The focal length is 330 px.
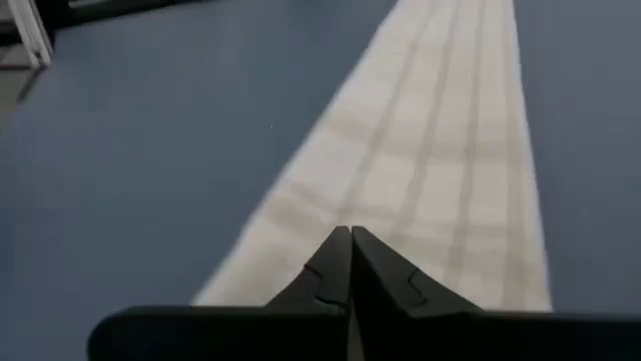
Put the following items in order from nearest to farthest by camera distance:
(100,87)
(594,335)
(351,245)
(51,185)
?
(594,335)
(351,245)
(51,185)
(100,87)

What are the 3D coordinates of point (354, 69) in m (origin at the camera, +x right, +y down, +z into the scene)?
(0.029, -0.099, 0.285)

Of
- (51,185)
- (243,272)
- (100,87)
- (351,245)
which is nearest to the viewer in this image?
(351,245)

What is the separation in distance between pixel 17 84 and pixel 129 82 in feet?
0.453

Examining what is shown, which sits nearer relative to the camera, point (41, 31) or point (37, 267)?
point (37, 267)

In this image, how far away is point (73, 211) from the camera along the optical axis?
19.0 centimetres

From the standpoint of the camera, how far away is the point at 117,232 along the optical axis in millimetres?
174

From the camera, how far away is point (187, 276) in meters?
0.149

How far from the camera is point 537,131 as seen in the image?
0.196m

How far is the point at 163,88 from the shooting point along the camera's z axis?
0.302 m

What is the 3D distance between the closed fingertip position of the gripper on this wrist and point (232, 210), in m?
0.089

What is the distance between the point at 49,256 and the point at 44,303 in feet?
0.100

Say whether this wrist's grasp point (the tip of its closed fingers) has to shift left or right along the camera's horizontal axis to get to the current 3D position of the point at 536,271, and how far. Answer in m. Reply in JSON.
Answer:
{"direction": "right", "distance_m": 0.077}

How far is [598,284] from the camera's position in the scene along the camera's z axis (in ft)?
0.409

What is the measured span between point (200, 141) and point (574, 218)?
0.727 feet

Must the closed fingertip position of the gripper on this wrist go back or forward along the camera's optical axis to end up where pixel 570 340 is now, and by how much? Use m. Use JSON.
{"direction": "back", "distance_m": 0.074}

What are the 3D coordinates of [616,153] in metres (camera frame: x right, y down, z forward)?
(0.161, -0.015, 0.175)

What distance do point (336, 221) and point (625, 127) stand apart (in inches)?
7.18

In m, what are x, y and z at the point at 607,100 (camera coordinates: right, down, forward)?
(0.188, -0.053, 0.211)

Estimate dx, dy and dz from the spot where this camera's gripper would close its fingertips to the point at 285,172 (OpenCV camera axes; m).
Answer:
(-0.031, -0.024, 0.084)

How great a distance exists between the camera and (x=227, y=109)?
259mm

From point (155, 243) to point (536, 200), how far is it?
19.1 cm

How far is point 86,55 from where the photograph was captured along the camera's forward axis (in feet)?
1.297

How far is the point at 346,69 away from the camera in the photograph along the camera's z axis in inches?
11.30

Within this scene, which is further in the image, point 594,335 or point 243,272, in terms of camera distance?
point 243,272

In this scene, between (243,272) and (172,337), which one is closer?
(172,337)

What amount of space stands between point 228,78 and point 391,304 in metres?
0.284
